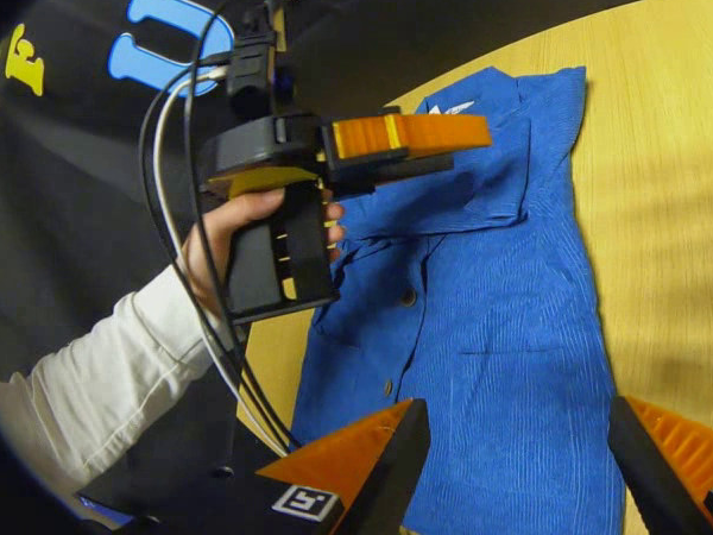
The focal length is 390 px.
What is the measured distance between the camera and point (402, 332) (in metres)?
0.395

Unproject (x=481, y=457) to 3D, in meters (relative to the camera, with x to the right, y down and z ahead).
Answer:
(0.087, 0.177, 0.263)

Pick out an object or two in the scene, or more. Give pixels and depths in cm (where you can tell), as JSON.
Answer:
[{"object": "shirt", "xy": [492, 310], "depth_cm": 31.0}, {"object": "white sleeve", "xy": [112, 372]}]

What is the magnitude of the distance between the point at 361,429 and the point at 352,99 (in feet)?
2.466

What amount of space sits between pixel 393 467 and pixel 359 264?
1.403ft

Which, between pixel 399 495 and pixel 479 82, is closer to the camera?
pixel 399 495

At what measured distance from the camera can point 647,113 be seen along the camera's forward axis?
0.817 feet

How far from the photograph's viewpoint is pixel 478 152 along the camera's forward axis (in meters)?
0.408

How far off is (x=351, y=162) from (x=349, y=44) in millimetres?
485

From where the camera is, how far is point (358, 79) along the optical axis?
651 mm

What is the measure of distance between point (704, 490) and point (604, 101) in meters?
0.400

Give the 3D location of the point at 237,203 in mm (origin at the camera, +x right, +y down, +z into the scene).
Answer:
(-82, -45, 243)

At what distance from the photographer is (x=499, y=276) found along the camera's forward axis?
1.042 ft

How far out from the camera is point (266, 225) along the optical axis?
0.253 metres

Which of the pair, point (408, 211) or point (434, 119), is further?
point (408, 211)

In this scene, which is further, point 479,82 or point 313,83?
point 313,83

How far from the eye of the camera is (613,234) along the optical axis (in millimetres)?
248

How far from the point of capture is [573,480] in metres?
0.195
